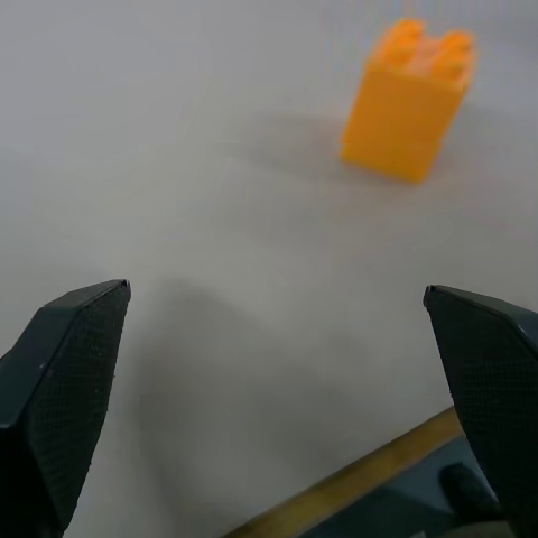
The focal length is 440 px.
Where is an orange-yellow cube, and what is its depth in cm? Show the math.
Location: (407, 100)
Endpoints: (384, 174), (430, 36)
Size in pixels = √((430 - 384)² + (174 - 36)²) = 145 px
True size ≈ 4.8 cm
Depth = focal length × true size / size in pixels = 440 × 4.8 / 145 = 14.6 cm
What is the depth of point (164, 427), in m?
0.097
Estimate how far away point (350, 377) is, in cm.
10.8
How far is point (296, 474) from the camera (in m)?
0.095
